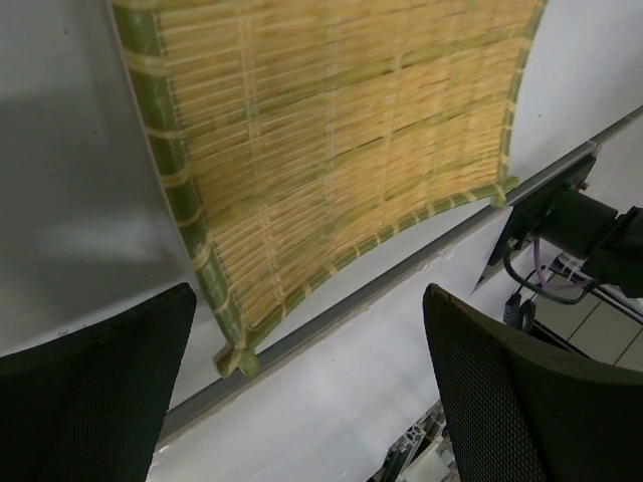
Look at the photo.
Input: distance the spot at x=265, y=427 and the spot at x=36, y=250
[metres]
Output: Approximately 0.210 metres
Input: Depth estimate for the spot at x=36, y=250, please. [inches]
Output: Approximately 4.3 inches
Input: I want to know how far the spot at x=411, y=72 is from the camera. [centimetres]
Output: Approximately 17.1 centimetres
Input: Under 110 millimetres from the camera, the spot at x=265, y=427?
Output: Nope
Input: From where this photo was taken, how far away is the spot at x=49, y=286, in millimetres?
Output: Approximately 117 millimetres
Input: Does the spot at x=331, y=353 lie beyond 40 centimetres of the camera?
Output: Nope
